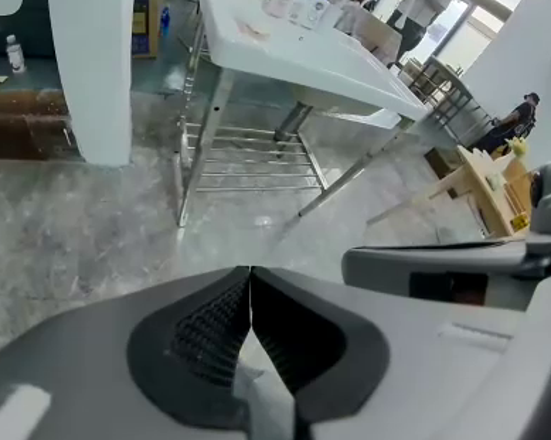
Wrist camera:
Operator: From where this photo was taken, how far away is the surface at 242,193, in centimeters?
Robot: 114.3 cm
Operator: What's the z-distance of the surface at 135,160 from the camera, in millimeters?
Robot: 917 mm
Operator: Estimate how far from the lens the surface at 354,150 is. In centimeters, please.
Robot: 187.6 cm
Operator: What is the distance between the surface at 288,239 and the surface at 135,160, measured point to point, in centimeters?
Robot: 90.0 cm
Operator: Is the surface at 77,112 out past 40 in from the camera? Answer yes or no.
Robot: No
